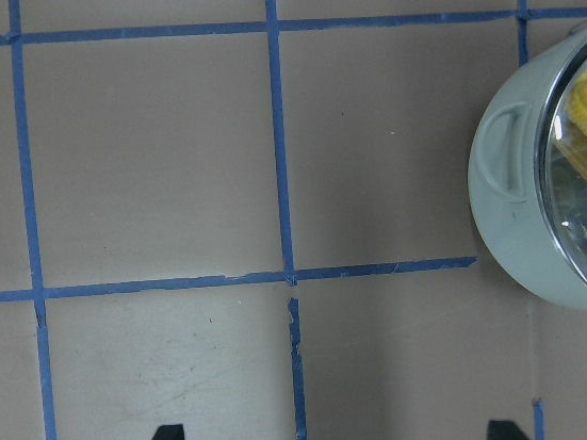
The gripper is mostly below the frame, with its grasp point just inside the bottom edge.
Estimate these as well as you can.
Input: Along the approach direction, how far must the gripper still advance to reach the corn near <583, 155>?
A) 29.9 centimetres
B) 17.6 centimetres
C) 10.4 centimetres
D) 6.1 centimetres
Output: A
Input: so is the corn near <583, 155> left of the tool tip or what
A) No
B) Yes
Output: A
